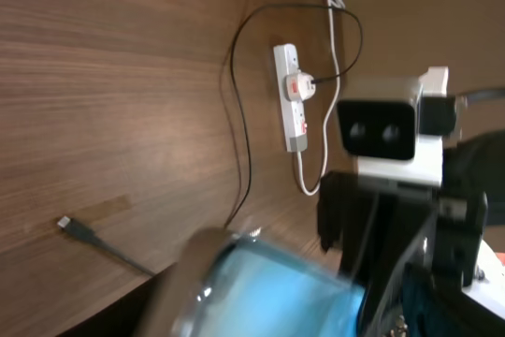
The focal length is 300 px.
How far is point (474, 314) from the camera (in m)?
0.062
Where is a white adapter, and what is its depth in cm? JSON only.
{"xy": [295, 85], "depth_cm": 53.7}
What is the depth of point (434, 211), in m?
0.158
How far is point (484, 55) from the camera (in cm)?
75.8
